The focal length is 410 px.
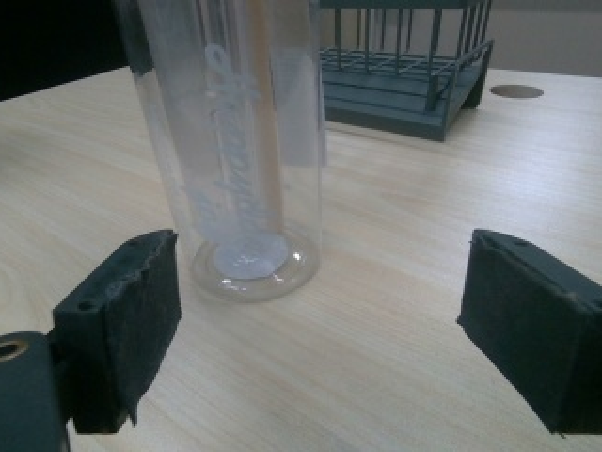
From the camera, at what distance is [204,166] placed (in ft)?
0.508

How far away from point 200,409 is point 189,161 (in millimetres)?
92

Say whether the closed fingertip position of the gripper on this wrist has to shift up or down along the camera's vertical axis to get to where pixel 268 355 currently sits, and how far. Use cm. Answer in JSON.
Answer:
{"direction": "down", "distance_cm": 4.4}

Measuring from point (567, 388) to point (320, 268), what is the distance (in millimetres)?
145

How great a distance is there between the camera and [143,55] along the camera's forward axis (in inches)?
5.36

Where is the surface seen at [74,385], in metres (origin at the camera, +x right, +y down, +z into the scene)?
(-0.037, 0.026, 0.065)

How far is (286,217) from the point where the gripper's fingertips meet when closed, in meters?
0.066

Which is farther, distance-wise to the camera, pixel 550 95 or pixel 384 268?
pixel 550 95

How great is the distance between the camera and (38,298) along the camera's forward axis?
19.8cm

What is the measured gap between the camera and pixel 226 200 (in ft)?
0.533

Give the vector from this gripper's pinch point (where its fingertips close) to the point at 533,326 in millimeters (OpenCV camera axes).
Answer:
(39, 10, -35)

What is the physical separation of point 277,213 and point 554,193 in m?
0.188

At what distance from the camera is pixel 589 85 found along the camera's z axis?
1.419 feet

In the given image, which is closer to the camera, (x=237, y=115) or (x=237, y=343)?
(x=237, y=115)

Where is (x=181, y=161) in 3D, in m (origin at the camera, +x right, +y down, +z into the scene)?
(-0.046, -0.025, 0.155)

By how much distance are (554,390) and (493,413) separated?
0.080 metres

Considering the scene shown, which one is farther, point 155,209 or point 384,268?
point 155,209

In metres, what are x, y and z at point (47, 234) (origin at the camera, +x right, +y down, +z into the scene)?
(-0.156, 0.005, 0.244)

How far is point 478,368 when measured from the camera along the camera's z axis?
0.157 m

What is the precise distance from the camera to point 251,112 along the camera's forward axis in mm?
146

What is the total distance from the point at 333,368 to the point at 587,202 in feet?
0.630

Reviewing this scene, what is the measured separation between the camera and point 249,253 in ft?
0.586

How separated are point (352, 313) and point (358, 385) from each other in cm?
3.6

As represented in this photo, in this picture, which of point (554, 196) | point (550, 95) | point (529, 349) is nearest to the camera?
point (529, 349)

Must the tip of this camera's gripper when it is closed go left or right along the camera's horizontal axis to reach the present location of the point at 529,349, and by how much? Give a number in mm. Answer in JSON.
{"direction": "right", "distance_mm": 39}

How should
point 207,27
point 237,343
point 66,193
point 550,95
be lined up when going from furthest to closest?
point 550,95 → point 66,193 → point 237,343 → point 207,27

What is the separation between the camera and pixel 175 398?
0.491ft
